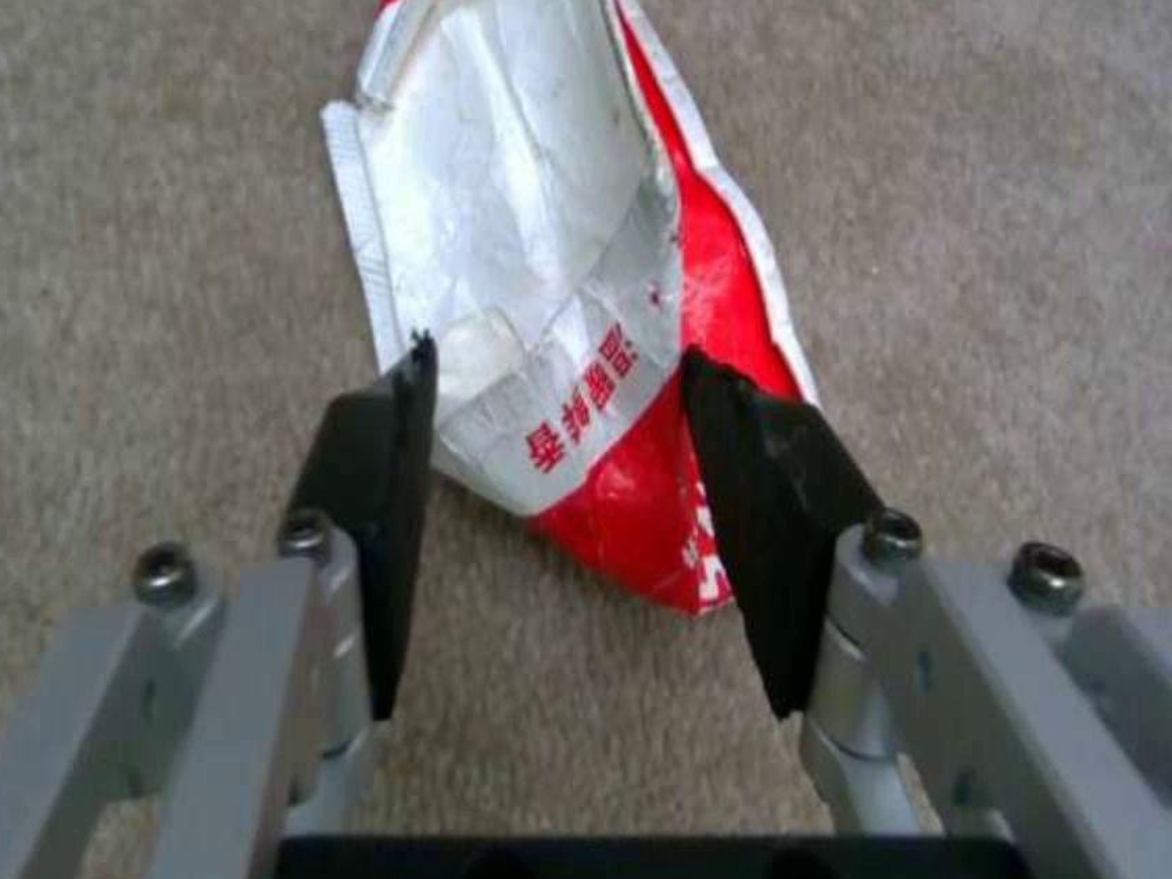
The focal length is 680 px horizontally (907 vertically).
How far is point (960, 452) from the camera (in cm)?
20.5
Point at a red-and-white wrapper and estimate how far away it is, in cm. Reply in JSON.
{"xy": [545, 214], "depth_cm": 13.8}
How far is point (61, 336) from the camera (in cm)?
13.5
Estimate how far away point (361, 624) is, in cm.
8.4
